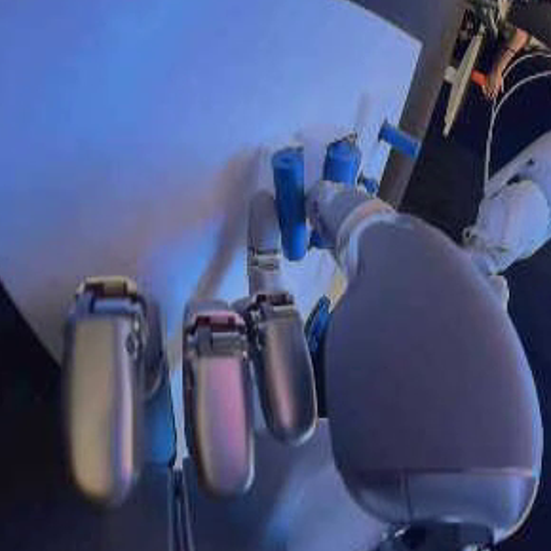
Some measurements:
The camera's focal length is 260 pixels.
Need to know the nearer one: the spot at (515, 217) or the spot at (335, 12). The spot at (335, 12)
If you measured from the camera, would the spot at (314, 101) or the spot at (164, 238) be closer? The spot at (164, 238)
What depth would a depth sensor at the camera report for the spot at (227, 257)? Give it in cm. 14.3 centimetres
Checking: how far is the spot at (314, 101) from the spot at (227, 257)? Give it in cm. 9.1 centimetres
